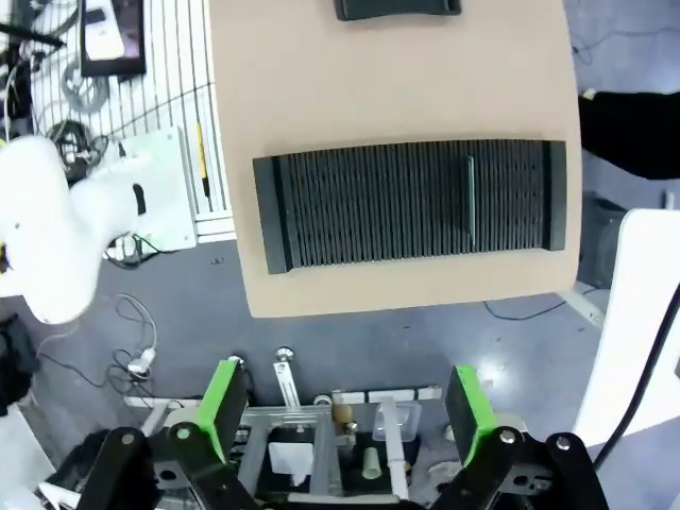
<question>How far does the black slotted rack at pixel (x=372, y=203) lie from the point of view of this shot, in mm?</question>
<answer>565 millimetres</answer>
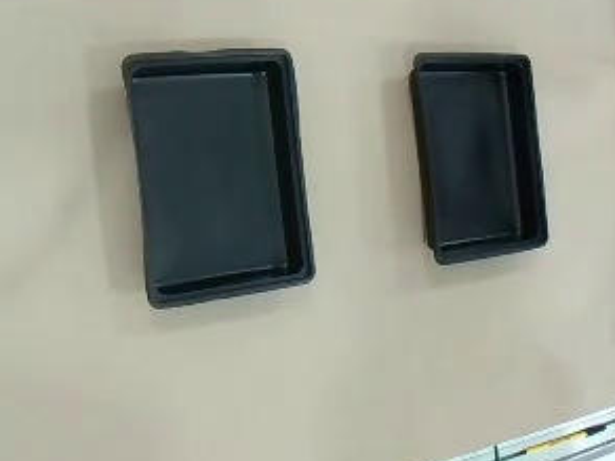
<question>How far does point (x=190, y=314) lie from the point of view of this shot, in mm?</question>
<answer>601 millimetres</answer>
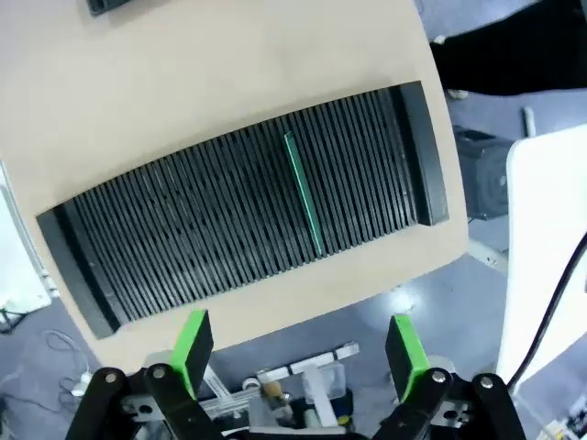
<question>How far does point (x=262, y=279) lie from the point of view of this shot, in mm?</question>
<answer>397 millimetres</answer>
